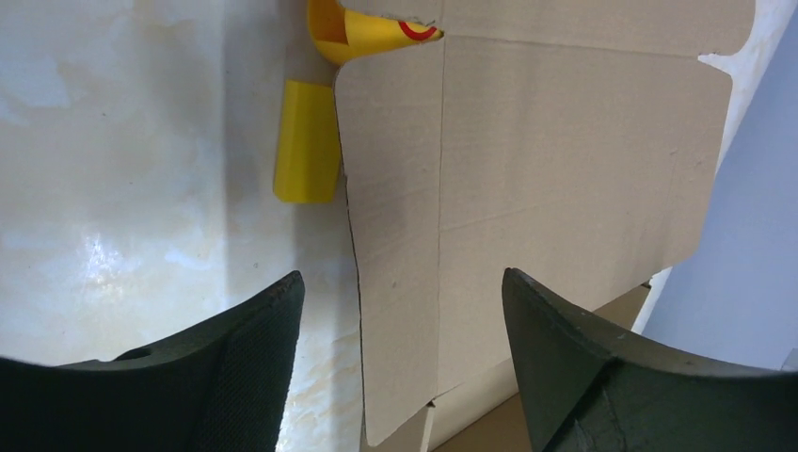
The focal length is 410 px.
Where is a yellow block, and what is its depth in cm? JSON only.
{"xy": [309, 146], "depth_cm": 17.0}
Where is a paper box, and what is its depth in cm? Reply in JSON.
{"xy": [530, 127], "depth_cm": 20.2}
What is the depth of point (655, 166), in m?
0.303
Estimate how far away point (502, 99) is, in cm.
18.5
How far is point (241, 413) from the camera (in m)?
0.090
